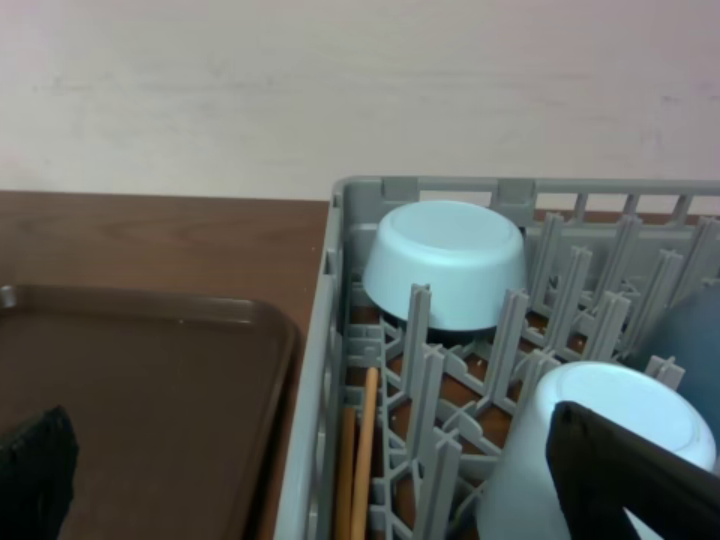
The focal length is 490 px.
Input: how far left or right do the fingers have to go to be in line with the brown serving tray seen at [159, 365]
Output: Left: 10.7 cm
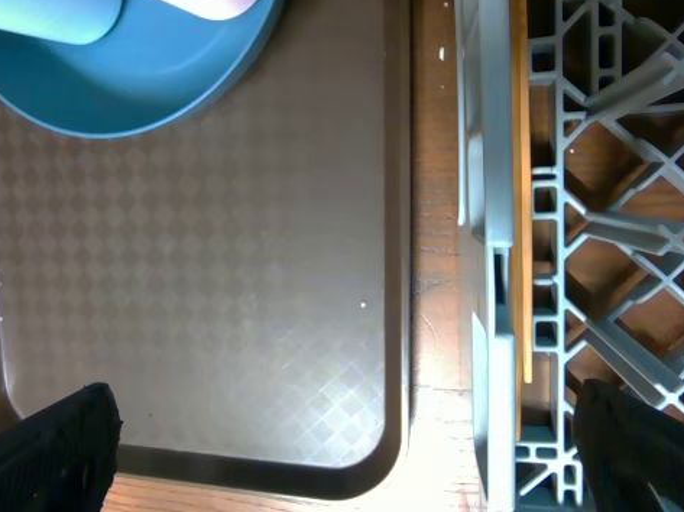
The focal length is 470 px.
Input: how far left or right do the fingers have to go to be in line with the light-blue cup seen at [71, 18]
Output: Left: 14.2 cm
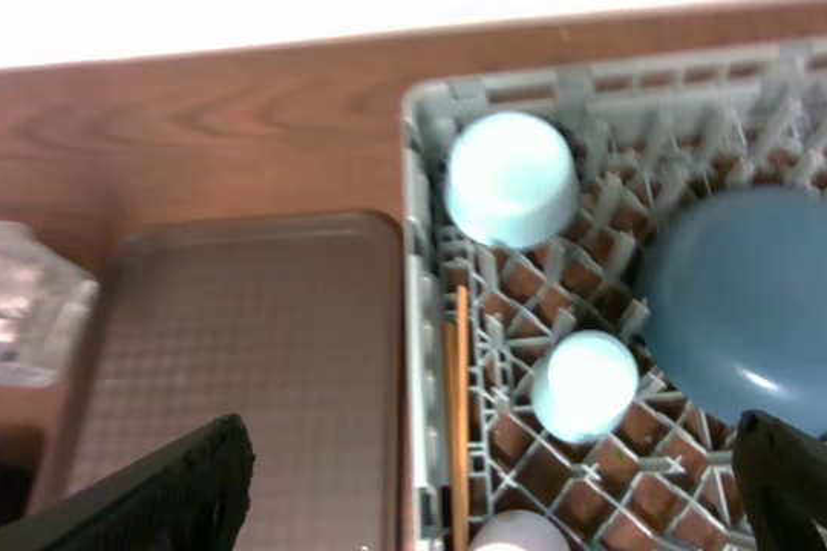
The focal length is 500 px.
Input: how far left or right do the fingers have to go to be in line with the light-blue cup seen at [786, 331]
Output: Right: 19.9 cm
